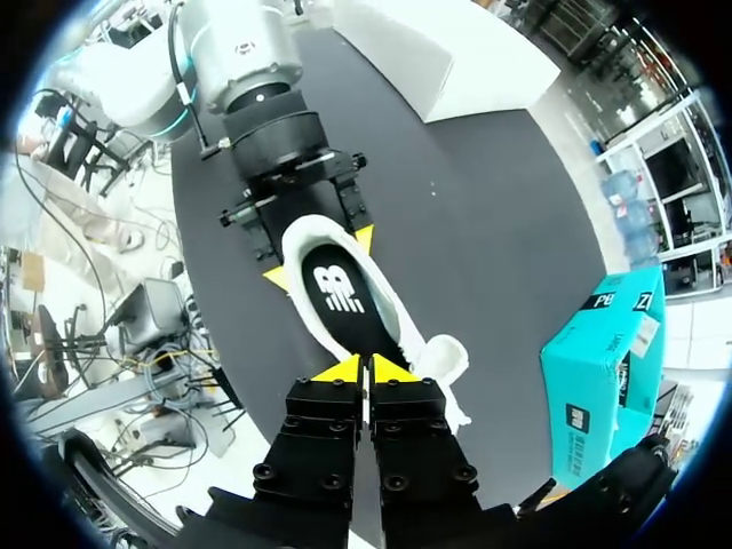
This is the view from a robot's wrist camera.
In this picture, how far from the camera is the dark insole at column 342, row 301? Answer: 238 millimeters
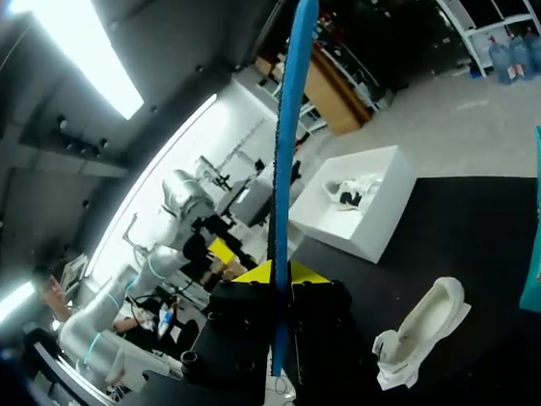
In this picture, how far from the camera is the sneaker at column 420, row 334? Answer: 241 millimeters
